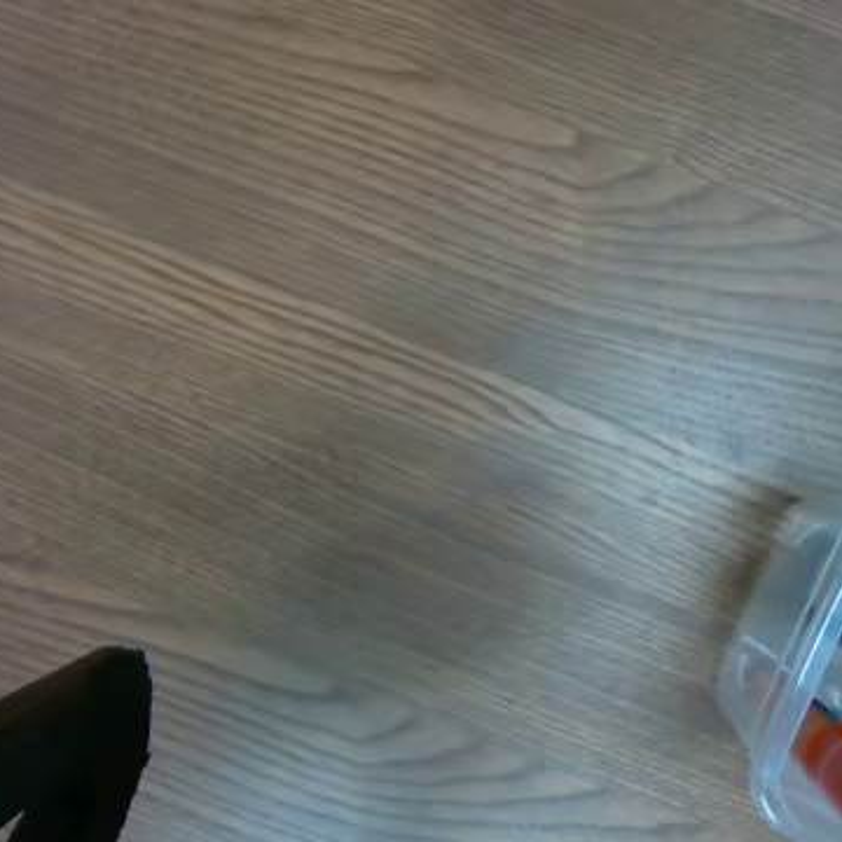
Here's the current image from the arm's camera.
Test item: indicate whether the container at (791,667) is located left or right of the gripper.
right
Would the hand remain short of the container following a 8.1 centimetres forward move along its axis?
yes
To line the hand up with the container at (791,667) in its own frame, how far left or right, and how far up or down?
9.9 centimetres right, 12.1 centimetres down
